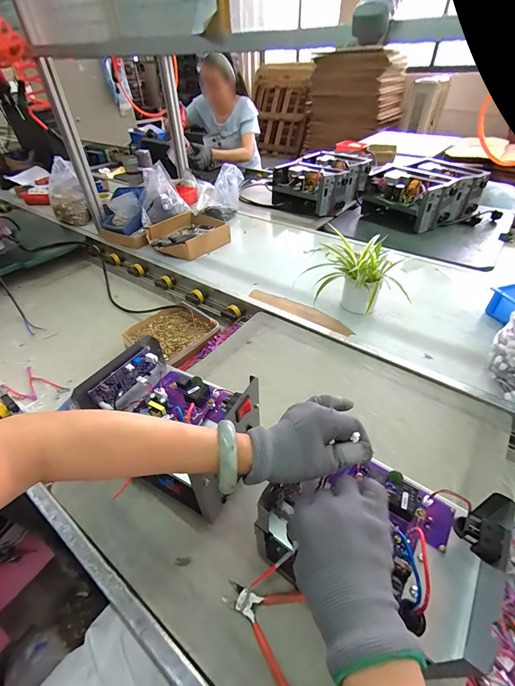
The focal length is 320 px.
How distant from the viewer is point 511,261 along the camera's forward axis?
1019 mm

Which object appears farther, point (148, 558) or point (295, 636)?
point (148, 558)

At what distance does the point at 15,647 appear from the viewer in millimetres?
894

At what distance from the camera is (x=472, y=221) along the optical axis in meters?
1.18

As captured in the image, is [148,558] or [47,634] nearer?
[148,558]

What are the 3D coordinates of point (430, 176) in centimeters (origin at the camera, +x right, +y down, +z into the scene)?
(65.9, -63.8, 120.3)

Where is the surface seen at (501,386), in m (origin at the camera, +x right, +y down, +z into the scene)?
(0.486, 0.087, 0.629)

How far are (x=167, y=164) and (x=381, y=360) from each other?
1332 mm

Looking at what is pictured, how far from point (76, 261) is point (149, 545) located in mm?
1159

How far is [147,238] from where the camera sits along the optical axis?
3.891 feet

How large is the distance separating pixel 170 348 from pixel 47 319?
507 mm

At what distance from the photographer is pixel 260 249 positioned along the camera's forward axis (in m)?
1.39

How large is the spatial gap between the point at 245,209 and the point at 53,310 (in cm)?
86.0

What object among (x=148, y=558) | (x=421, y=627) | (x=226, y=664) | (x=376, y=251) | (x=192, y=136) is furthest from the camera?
(x=192, y=136)

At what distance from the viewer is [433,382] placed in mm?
663

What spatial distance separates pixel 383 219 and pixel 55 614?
174.4cm

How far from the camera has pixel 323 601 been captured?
0.24m

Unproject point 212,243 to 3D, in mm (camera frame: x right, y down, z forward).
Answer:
(-159, -349, 1107)

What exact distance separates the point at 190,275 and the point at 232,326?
267 mm

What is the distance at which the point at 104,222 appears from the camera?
1214 millimetres

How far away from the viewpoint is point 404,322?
81.1cm

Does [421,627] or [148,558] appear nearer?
[421,627]

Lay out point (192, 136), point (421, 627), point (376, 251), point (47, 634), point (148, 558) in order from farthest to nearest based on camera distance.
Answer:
1. point (192, 136)
2. point (47, 634)
3. point (376, 251)
4. point (148, 558)
5. point (421, 627)
